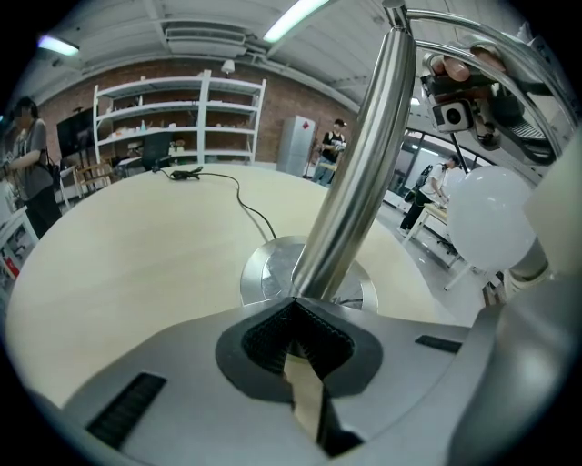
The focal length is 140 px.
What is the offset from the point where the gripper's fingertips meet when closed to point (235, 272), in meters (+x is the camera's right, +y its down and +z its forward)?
(-0.070, -0.007, 0.027)

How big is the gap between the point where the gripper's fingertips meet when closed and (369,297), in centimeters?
7.3

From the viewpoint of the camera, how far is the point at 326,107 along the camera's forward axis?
2.939 metres

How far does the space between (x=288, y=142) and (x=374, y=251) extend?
124.50 inches

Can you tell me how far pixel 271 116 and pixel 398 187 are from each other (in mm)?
4082

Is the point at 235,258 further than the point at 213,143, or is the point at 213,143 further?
the point at 213,143

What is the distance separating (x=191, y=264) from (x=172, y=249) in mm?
41

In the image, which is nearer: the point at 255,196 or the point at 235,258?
the point at 235,258

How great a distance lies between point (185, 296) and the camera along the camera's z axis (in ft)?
0.330

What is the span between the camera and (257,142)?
2813 mm

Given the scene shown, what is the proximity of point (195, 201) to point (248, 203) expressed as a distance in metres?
0.114

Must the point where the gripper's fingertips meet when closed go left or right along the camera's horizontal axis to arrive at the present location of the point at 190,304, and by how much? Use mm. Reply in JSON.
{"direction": "left", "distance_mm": 100}

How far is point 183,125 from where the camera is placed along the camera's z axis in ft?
5.801

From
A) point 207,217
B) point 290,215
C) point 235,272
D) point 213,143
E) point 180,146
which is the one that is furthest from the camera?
point 213,143

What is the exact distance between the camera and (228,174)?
46.1 cm

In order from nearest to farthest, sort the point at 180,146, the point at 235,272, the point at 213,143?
the point at 235,272
the point at 180,146
the point at 213,143

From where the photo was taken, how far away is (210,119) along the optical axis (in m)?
2.011

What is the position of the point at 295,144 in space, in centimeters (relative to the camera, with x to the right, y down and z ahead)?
(3.8, -186.1, 268.8)

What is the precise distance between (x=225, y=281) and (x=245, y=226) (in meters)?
0.105

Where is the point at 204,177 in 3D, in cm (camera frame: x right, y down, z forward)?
(-29.0, -16.9, 38.5)

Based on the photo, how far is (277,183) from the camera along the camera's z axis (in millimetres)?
457

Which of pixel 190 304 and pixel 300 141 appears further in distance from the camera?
pixel 300 141

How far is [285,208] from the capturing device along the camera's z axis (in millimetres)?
297

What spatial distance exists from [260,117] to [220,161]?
1313mm

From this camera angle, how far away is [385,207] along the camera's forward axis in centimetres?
373.5

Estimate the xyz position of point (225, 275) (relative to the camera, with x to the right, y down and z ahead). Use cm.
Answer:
(-7.2, 4.8, 13.1)
